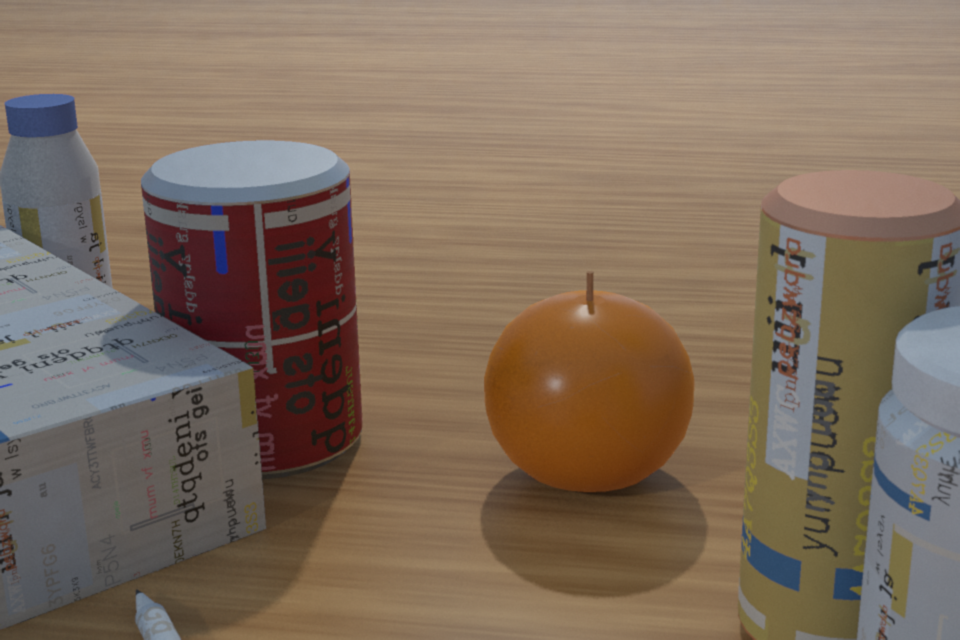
the can at (265, 283) overall length ... 0.13 m
the can at (265, 283) - width ... 0.07 m
camera-to-can at (265, 283) distance ... 0.48 m
Distance (the can at (265, 283), the bottle at (53, 184)) ... 0.18 m
